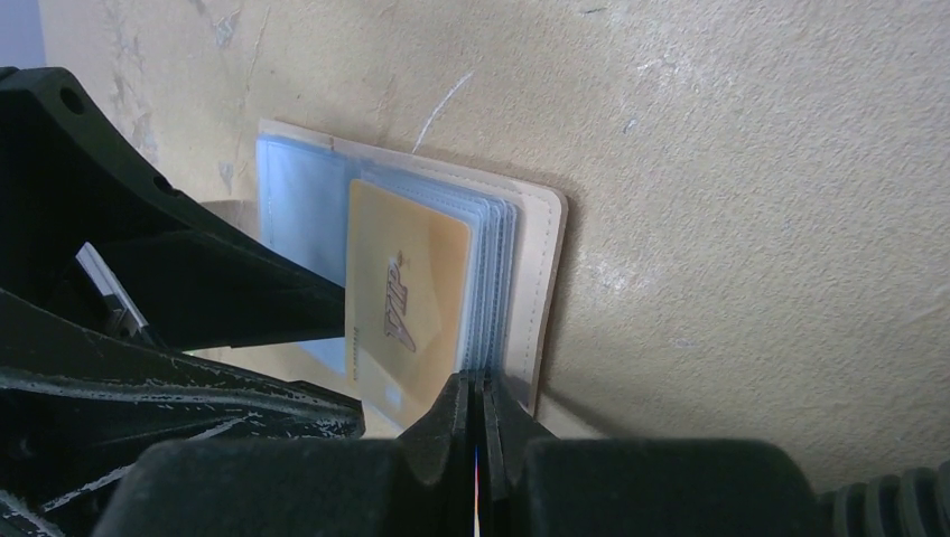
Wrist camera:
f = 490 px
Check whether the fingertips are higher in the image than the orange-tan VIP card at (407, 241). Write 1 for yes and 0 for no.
0

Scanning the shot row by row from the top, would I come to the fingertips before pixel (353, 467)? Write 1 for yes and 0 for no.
1

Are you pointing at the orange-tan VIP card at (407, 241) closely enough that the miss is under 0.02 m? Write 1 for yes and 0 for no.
0

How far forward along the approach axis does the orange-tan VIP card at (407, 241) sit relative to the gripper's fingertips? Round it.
0.04 m

